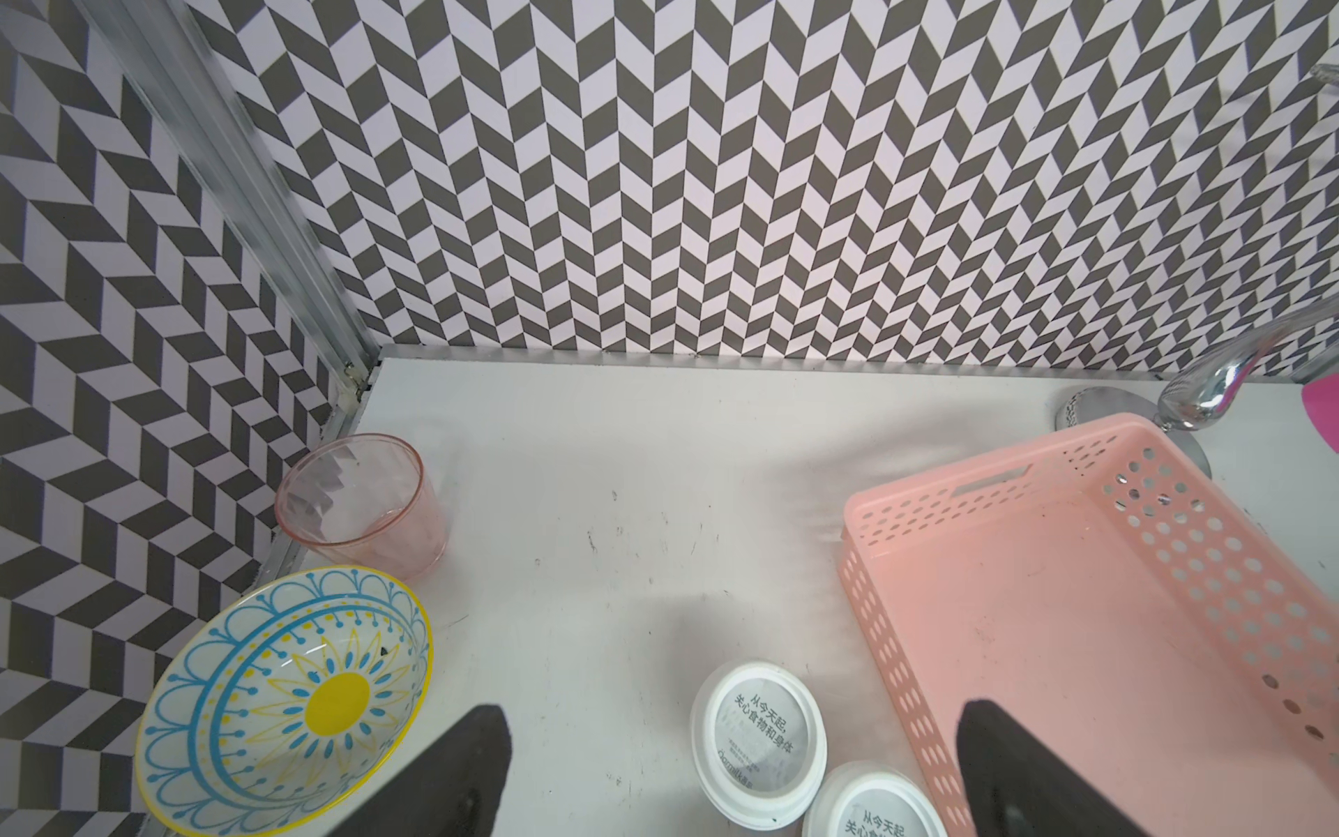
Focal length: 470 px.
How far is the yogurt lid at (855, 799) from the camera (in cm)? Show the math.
Physical size ≈ 5.5 cm
Endpoints: (814, 799), (929, 799)
Size in pixels = 929 - 814 = 115 px
Distance = focal length * physical size / size in pixels = 470 * 5.5 / 115 = 22.5 cm
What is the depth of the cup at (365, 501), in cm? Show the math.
Physical size ≈ 8.3 cm
Endpoints: (349, 562), (383, 434)
Size in pixels = sqrt((383 - 349)^2 + (562 - 434)^2) = 132 px
Distance = focal length * physical size / size in pixels = 470 * 8.3 / 132 = 29.6 cm
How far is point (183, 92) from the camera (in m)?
0.29
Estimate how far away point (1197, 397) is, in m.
0.43
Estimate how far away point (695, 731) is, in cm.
24.1
